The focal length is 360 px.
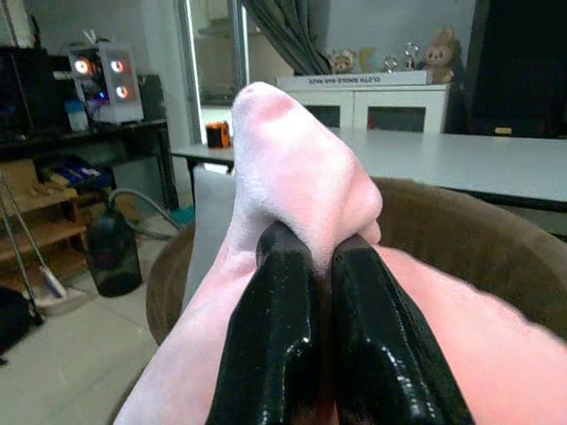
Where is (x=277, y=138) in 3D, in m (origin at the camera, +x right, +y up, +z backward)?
(-0.002, 0.020, -0.096)

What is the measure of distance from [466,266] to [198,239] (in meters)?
0.481

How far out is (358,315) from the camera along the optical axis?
0.063m

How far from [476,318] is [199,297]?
0.286ft

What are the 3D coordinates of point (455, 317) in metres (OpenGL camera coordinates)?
(0.049, -0.031, -0.102)

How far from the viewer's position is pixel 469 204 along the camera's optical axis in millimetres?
674

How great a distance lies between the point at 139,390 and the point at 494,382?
95 millimetres

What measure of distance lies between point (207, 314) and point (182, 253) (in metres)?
0.684

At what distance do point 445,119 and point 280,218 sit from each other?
1404 mm

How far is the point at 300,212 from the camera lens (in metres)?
0.086

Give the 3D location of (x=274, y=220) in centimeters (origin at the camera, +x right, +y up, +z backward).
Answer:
(-0.3, -0.3, -9.1)

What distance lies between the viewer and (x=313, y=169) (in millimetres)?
93

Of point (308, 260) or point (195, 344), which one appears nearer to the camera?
point (308, 260)

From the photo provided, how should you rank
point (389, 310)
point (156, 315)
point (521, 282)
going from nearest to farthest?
point (389, 310) → point (521, 282) → point (156, 315)

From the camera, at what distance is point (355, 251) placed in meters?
0.077

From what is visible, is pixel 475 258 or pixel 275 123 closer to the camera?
pixel 275 123

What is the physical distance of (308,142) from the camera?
0.318 feet

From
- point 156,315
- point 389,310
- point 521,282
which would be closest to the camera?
point 389,310

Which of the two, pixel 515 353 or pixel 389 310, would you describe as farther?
pixel 515 353

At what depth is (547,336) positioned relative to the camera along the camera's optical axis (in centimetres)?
11.4

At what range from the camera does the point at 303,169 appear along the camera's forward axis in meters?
0.092

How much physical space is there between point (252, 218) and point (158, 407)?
0.054m

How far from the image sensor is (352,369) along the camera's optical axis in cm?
6.2
